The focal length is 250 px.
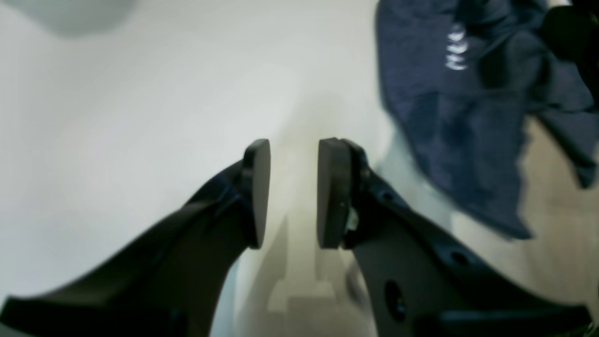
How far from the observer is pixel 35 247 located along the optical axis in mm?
152

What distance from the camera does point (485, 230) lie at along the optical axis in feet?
0.91

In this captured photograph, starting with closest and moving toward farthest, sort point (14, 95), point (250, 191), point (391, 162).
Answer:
point (250, 191), point (14, 95), point (391, 162)

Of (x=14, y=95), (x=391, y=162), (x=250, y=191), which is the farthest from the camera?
(x=391, y=162)

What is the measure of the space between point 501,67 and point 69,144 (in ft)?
1.46

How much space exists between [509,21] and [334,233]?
40.3 cm

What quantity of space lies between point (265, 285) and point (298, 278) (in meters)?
0.03

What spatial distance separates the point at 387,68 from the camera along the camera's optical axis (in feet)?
0.95

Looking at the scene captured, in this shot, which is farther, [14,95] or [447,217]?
[447,217]

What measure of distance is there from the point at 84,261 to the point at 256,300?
11.3 centimetres

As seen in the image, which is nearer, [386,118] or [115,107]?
[115,107]

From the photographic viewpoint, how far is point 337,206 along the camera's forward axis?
89 millimetres

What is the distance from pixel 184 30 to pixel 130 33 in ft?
0.14

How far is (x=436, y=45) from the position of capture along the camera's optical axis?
0.30 meters

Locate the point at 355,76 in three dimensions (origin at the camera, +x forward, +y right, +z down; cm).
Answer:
(27.8, 5.6, -10.4)

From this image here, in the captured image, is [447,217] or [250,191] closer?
[250,191]

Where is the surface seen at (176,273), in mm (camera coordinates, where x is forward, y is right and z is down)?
(60, -30, 24)

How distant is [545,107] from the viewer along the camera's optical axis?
0.36 metres

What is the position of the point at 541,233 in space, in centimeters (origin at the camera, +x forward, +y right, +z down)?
(30.7, 29.1, 7.7)

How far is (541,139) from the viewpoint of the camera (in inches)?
14.20

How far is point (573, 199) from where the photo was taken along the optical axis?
0.35 metres

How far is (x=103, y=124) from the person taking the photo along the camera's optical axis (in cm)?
18.4

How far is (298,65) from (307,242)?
172mm
